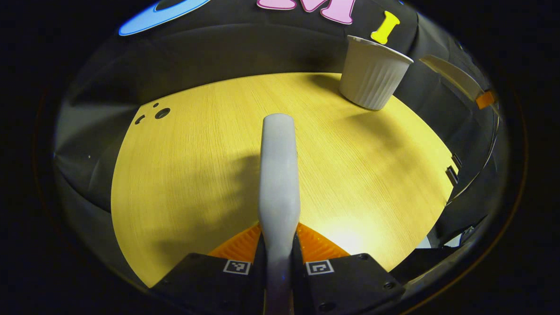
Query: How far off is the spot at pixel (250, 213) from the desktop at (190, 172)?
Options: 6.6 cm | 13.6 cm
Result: 13.6 cm
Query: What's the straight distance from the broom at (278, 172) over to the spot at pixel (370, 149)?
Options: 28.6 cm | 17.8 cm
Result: 28.6 cm
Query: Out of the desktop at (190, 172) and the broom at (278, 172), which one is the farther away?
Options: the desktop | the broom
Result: the desktop
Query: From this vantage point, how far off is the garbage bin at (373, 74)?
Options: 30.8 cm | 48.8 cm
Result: 30.8 cm
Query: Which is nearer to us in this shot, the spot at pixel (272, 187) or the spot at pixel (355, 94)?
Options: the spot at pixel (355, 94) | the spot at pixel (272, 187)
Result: the spot at pixel (272, 187)
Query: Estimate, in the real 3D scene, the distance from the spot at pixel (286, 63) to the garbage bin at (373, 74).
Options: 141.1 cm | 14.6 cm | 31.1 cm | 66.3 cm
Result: 31.1 cm
